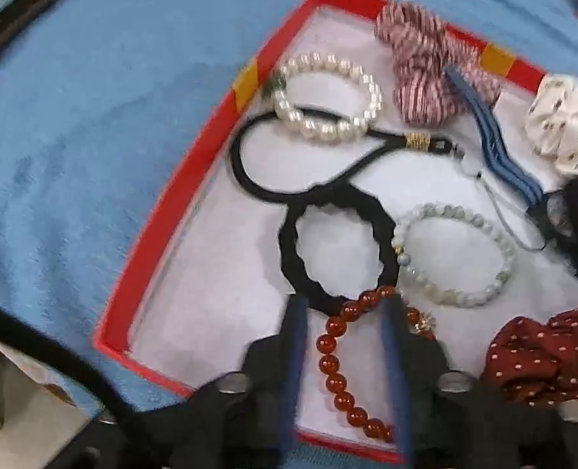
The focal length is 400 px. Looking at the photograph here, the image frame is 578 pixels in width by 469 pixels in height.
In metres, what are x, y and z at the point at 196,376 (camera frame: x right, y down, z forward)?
(-0.036, 0.055, 0.144)

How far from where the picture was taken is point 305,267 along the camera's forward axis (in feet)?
0.543

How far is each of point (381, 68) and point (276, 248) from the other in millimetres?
145

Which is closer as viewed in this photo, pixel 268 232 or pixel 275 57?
pixel 268 232

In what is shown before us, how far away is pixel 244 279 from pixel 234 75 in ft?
0.413

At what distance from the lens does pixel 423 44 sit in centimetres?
19.9

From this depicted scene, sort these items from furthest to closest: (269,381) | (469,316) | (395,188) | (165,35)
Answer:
(165,35)
(395,188)
(469,316)
(269,381)

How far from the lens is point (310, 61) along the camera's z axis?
0.223 meters

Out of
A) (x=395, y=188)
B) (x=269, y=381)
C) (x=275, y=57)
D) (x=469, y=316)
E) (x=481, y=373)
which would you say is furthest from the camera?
(x=275, y=57)

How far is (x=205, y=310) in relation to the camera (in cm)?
15.6

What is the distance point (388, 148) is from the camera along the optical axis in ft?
0.650

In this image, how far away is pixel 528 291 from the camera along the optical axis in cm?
17.0

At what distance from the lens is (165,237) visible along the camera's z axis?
0.516 ft

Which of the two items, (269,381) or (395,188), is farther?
(395,188)

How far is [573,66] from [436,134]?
25.3 cm

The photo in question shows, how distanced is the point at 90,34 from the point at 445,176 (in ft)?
0.829

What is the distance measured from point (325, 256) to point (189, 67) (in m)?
0.143

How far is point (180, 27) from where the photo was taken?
0.239 metres

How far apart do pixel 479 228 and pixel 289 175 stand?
98 mm

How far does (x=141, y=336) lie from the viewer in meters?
0.148

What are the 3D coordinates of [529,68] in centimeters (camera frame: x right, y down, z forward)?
(17.4, -12.2, 23.4)

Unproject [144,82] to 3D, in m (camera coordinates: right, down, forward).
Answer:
(-0.088, -0.087, 0.211)

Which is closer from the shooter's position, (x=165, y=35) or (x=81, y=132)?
(x=81, y=132)
